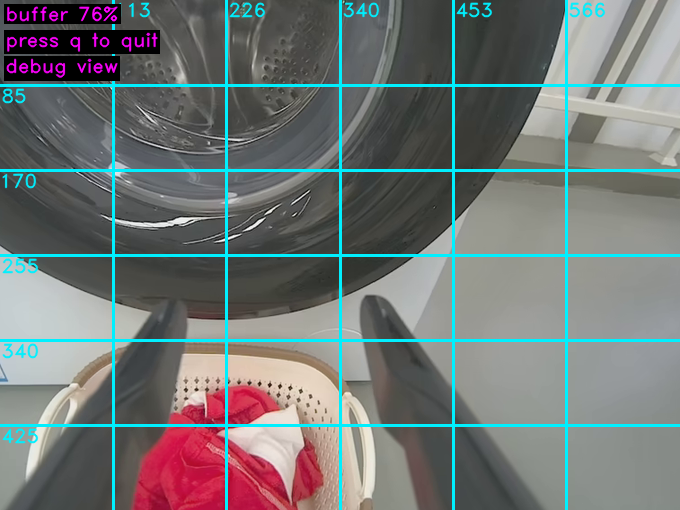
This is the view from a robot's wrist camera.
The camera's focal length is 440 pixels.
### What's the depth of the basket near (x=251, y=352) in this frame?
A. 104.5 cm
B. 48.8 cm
B. 48.8 cm

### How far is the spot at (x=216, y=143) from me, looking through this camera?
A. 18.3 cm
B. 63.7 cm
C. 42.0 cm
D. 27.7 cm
C. 42.0 cm

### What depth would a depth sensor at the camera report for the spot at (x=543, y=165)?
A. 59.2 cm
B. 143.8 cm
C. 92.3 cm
B. 143.8 cm

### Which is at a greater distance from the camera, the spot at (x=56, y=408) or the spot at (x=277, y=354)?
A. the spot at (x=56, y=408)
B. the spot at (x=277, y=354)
B. the spot at (x=277, y=354)

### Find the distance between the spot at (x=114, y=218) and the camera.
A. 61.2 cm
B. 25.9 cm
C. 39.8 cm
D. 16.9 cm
C. 39.8 cm

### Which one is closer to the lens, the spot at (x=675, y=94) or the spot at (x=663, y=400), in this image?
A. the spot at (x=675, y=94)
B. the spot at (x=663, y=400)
B. the spot at (x=663, y=400)

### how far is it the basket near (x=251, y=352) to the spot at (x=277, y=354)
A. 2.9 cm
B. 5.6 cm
A. 2.9 cm

